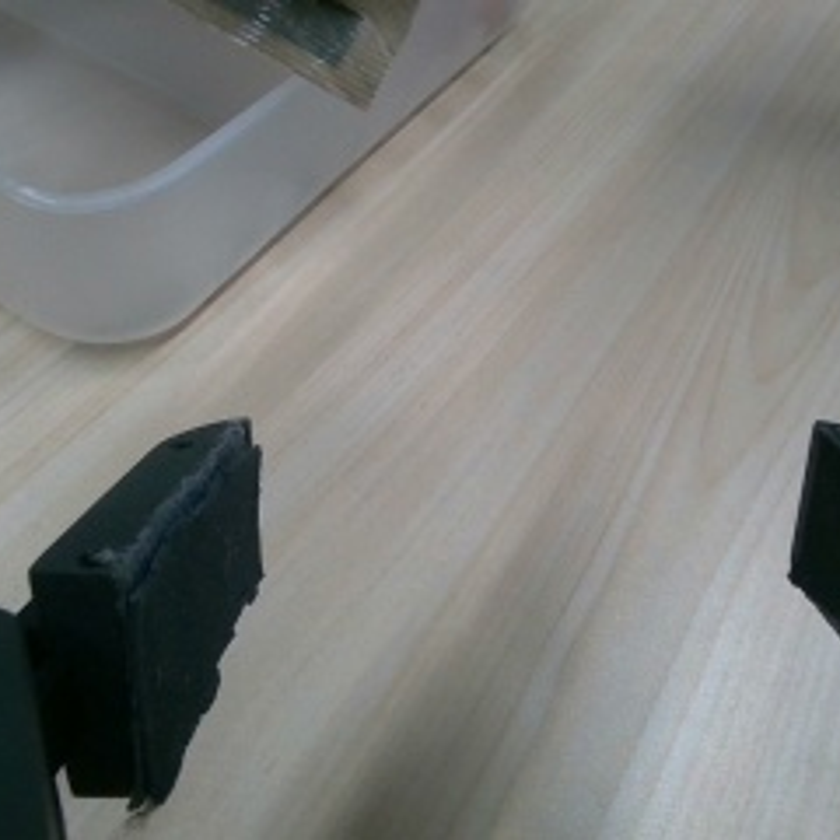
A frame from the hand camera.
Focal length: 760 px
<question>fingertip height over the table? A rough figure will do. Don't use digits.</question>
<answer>Five centimetres.</answer>
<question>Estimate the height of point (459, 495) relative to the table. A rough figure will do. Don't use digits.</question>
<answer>Zero centimetres.</answer>
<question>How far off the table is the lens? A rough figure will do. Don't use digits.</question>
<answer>Fifteen centimetres.</answer>
